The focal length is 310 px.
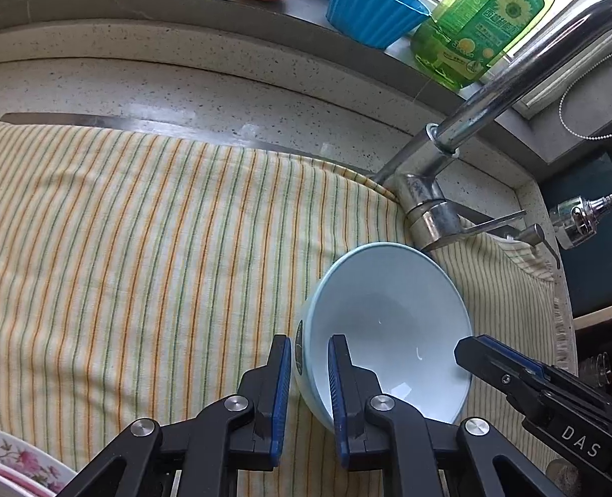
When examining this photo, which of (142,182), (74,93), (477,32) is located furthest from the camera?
(477,32)

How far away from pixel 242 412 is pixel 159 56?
34.0cm

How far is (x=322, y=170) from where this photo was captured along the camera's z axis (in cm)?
23.8

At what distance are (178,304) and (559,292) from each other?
502 millimetres

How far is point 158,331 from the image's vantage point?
14.8 cm

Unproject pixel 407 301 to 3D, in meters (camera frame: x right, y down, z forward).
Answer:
(0.059, 0.030, 0.171)

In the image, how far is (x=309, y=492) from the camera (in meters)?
0.144

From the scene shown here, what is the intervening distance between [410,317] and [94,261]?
0.620ft

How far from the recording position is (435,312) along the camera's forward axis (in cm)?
17.0

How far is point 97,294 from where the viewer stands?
14.2 centimetres

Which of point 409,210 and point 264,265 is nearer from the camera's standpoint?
point 264,265

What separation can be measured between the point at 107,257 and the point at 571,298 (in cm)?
57.5

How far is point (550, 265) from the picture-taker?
354 millimetres

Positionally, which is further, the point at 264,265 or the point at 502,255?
the point at 502,255

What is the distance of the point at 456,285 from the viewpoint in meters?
0.249

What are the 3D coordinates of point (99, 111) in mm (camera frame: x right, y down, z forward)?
(-192, -130, 219)

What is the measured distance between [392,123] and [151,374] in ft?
1.208

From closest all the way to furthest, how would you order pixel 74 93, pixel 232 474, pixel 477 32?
1. pixel 232 474
2. pixel 74 93
3. pixel 477 32

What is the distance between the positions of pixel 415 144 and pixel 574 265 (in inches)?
15.14

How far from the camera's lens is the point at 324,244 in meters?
0.213

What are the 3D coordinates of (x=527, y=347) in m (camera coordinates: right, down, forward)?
(0.249, 0.108, 0.268)

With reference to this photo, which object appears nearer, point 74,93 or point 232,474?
point 232,474

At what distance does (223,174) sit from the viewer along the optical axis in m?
0.204
